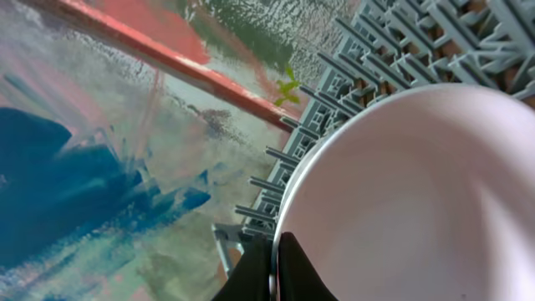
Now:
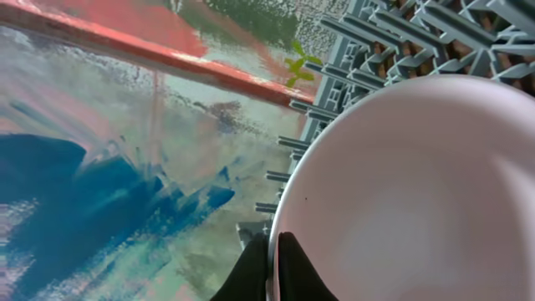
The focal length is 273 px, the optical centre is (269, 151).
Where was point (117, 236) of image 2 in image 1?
[83, 226]
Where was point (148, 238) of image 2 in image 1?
[115, 232]
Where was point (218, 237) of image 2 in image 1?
[186, 239]
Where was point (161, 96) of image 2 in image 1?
[159, 94]
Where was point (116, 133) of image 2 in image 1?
[107, 122]
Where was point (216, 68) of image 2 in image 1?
[214, 78]
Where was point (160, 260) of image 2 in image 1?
[122, 257]
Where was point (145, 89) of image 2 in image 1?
[144, 85]
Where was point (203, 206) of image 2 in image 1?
[177, 206]
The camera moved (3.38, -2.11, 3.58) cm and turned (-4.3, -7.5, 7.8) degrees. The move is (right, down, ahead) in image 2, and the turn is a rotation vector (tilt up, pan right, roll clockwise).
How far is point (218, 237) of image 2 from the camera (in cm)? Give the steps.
Same point in image 1: (186, 239)
Lens distortion: small
With the camera's turn undone = (186, 239) rotated by (4.3, 7.5, -7.8) degrees = (236, 222)
Disparity in x = 236 - 218 = 18 px
Pixels from centre = 236 - 269 = -33 px
Depth = (focal length × move right - pixels from centre × move ahead) / disparity = (273 × 3.38 - (-33) × 3.58) / 18 = (922.74 - (-118.14)) / 18 = 1040.88 / 18 = 57.8 cm
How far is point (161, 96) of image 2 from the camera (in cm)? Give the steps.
Same point in image 1: (159, 94)
Lens distortion: small
With the camera's turn undone = (159, 94) rotated by (4.3, 7.5, -7.8) degrees = (189, 88)
Disparity in x = 189 - 161 = 28 px
Pixels from centre = 189 - 269 = -80 px
Depth = (focal length × move right - pixels from centre × move ahead) / disparity = (273 × 3.38 - (-80) × 3.58) / 28 = (922.74 - (-286.4)) / 28 = 1209.14 / 28 = 43.2 cm
